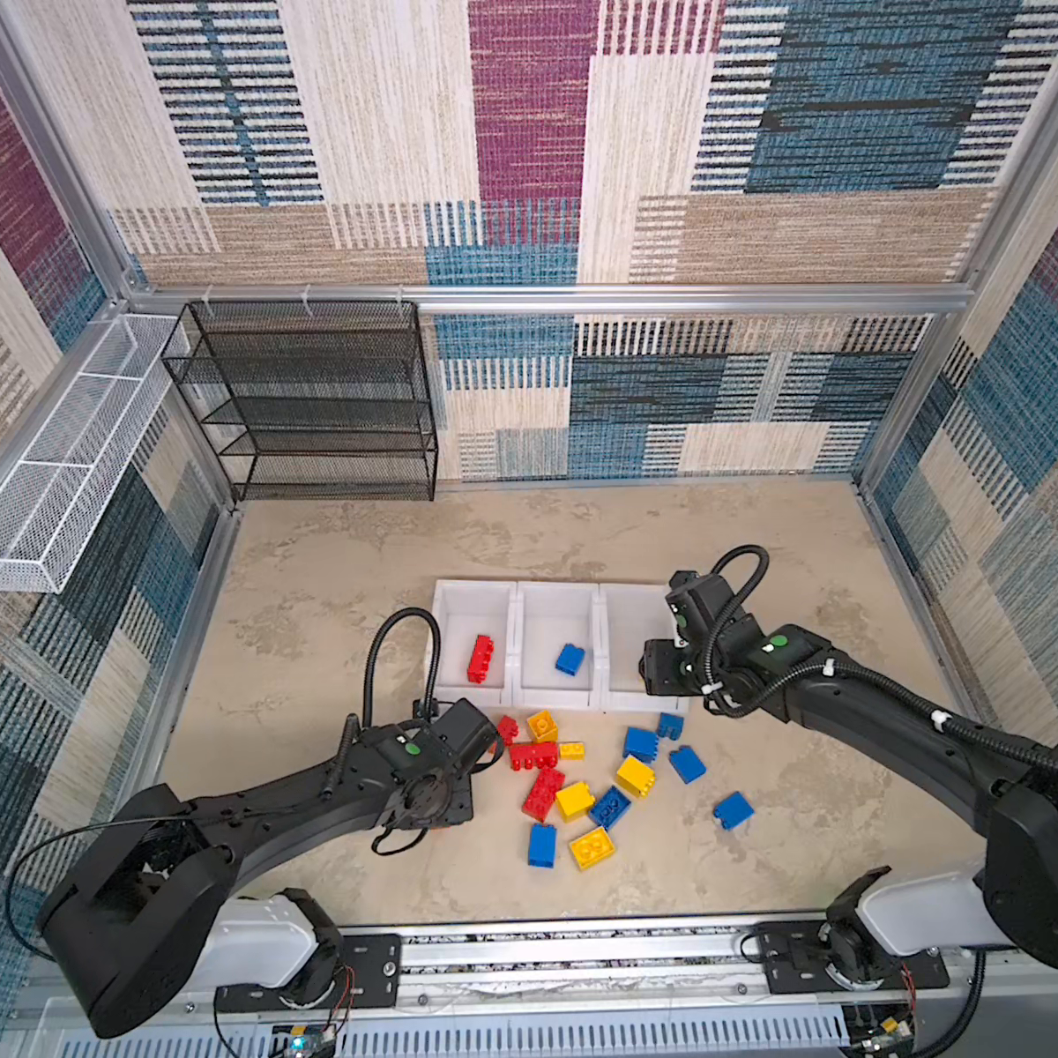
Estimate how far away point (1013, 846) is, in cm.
43.0
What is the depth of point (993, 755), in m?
0.47
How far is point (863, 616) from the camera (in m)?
1.04
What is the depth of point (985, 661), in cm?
97.2
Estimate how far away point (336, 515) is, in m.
1.19
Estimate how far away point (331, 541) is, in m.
1.16
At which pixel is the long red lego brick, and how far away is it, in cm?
(482, 646), 99.3 cm
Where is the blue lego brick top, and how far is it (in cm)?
(669, 726), 90.7 cm
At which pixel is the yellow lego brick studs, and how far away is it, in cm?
(544, 729), 89.4 cm
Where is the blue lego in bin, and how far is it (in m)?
(570, 659), 0.996 m
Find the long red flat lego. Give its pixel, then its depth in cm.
(526, 756), 87.8 cm
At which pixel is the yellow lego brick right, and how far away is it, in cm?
(634, 774), 86.6 cm
